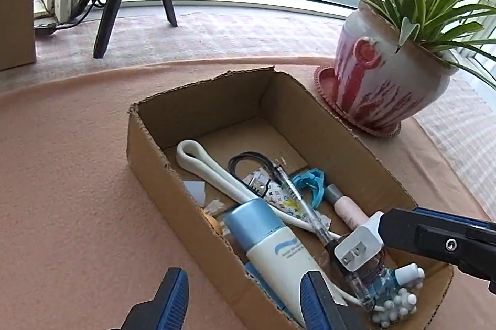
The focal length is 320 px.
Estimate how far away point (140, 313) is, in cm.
9.0
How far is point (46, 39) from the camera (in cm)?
33.4
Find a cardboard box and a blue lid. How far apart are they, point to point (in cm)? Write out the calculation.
Cardboard box: pixel (261, 109), depth ≈ 34.3 cm
Blue lid: pixel (252, 221), depth ≈ 22.4 cm
Difference across the image ≈ 11.0 cm
Depth difference = 34.3 - 22.4 = 11.9 cm
Distance = sqrt(difference across the image^2 + depth difference^2) = sqrt(11.0^2 + 11.9^2) = 16.2 cm
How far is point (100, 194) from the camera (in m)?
0.243
